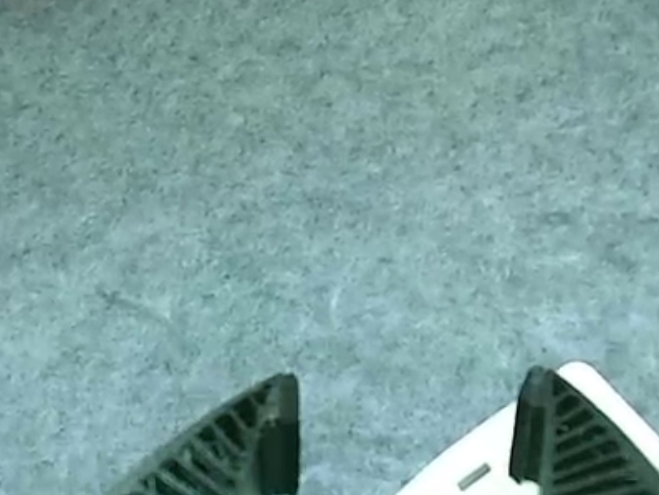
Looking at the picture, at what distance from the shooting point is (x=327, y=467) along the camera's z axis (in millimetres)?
173

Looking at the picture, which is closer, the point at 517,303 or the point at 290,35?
the point at 517,303

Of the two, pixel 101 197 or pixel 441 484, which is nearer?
pixel 441 484

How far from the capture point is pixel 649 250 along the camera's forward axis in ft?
0.551

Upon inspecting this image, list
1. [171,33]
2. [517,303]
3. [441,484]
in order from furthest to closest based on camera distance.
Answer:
[171,33], [517,303], [441,484]

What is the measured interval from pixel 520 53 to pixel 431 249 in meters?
0.065

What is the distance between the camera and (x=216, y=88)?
25.3 centimetres

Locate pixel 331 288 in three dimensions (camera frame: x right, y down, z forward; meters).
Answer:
(0.001, 0.011, 0.196)

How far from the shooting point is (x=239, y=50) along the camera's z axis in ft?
0.845

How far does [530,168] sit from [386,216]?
0.131ft

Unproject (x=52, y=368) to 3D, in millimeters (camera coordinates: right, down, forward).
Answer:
(-79, 35, 220)

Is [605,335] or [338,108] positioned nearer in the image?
[605,335]

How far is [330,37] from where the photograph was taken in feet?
0.801

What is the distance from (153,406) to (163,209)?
2.51 inches

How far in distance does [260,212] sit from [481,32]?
84 millimetres

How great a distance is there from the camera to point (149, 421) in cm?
19.8

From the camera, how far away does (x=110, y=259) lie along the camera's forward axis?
23.2 cm

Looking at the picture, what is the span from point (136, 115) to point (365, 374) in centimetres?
13.4

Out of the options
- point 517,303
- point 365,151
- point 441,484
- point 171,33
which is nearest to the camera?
point 441,484

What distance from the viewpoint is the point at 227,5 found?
0.893ft

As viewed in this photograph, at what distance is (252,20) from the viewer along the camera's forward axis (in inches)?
10.34

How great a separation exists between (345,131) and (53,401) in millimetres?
113

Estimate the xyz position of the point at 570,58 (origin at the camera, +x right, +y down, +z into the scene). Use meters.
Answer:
(0.066, -0.052, 0.203)
